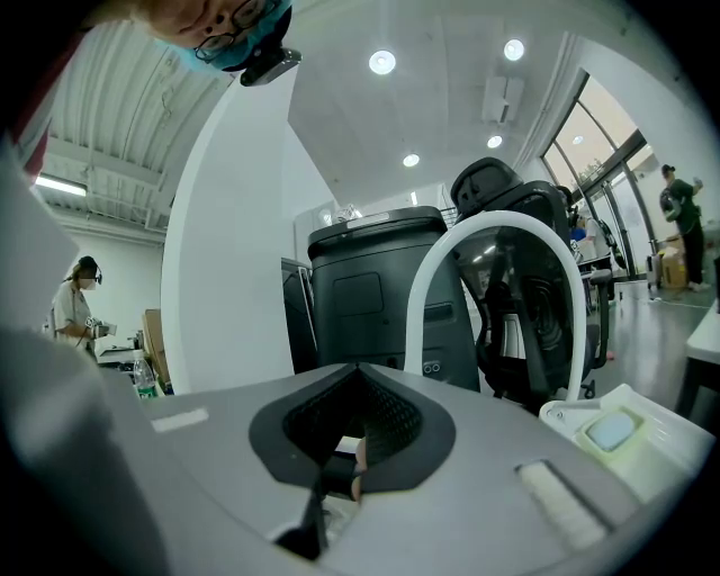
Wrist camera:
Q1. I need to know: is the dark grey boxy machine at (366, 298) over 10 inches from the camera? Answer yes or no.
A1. Yes.

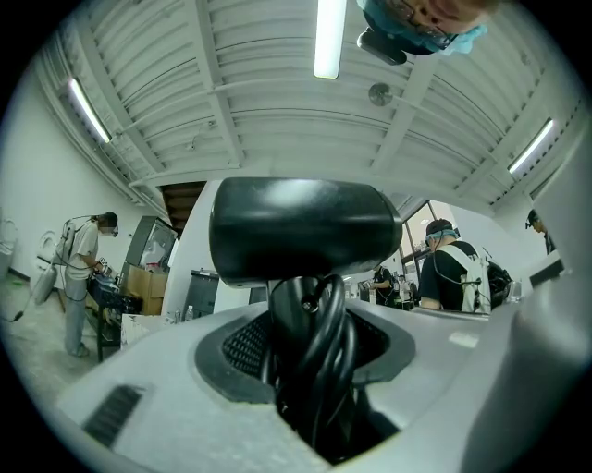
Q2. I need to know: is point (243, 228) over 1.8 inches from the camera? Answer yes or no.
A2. Yes.

